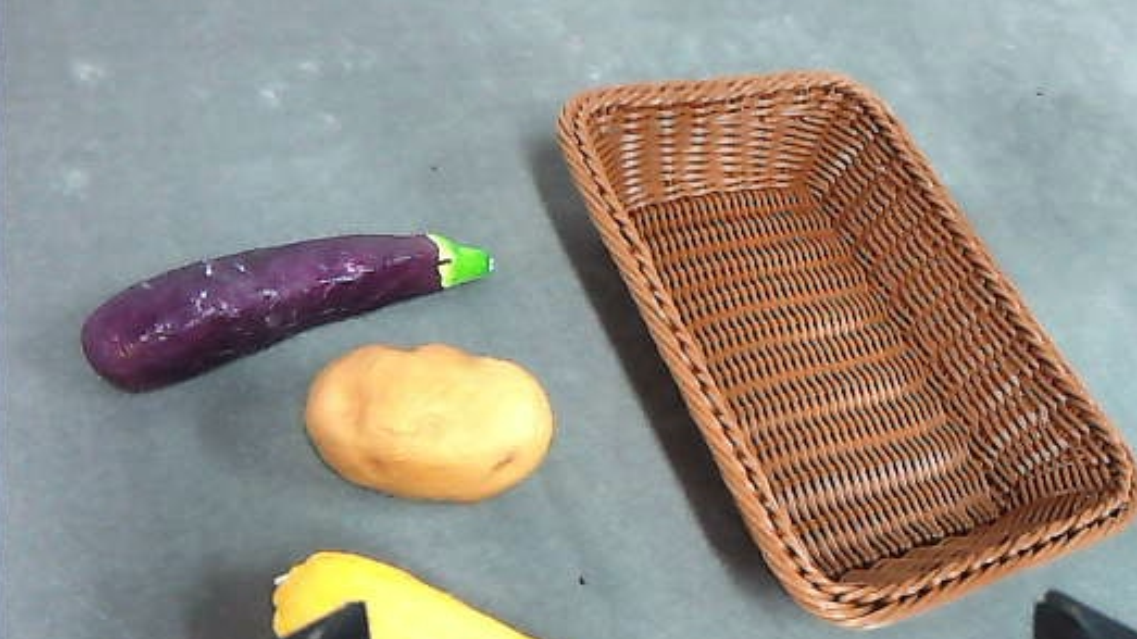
Should the robot plan a wider path for the basket located at <909, 444> than for the purple eggplant located at <203, 314>?
Yes
Suppose the basket located at <909, 444> and the purple eggplant located at <203, 314> traded containers that were each made to measure. Which would end up not fitting, the purple eggplant located at <203, 314> or the basket located at <909, 444>?
The basket
